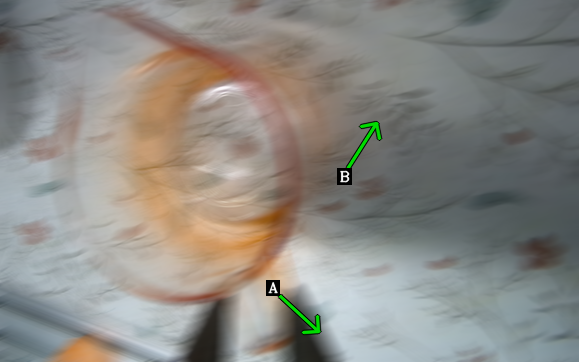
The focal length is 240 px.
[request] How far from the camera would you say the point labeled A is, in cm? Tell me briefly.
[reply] About 7.6 cm.
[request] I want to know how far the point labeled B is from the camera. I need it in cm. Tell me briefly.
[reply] 14.9 cm or so.
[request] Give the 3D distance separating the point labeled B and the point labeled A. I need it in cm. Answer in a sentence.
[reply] I'd say 11.2 cm.
